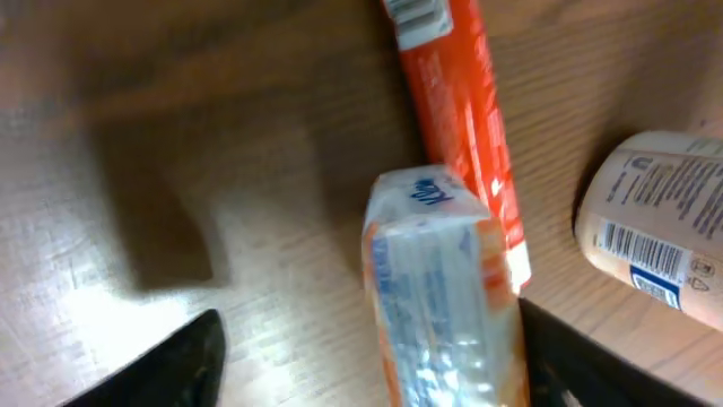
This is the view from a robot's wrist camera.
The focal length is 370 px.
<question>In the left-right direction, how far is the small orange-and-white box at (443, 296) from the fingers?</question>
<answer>17 mm to the right</answer>
